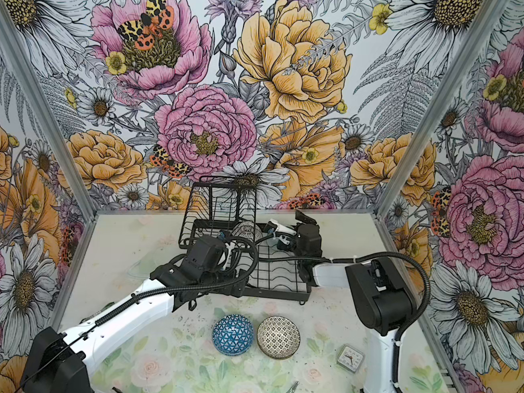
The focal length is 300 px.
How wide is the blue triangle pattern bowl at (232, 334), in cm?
11.9
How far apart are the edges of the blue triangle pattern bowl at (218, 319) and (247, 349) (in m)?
0.12
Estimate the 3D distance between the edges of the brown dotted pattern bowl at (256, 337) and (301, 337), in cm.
12.2
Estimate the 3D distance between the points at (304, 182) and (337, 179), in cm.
12.4
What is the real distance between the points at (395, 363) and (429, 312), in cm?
50.9
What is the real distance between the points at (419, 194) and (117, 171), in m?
1.08
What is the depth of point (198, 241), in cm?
61.3
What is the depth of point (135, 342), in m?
0.90
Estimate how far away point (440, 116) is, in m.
0.94
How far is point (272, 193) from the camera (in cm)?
121.4
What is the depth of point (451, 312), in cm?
90.1
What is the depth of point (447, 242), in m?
0.92
